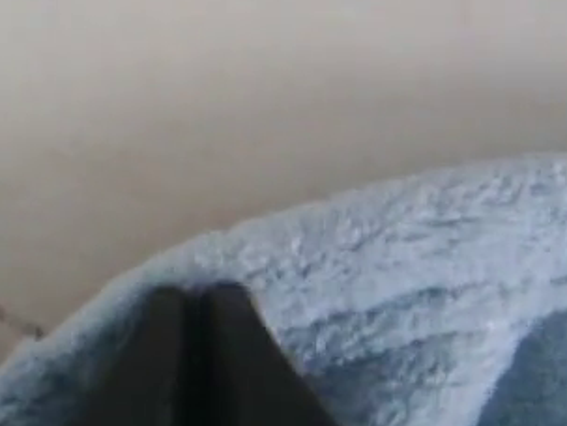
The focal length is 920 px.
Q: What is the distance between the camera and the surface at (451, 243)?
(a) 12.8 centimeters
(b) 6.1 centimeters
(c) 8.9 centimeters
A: a
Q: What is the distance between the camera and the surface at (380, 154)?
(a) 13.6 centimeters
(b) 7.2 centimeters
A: a
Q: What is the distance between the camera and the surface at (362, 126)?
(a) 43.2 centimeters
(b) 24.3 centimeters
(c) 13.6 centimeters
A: c
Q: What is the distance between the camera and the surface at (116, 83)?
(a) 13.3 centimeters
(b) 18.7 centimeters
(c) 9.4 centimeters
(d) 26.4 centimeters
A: a
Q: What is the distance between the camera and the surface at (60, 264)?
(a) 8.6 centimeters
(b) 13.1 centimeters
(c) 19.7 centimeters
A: b
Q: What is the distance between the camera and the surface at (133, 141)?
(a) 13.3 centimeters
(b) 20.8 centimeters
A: a
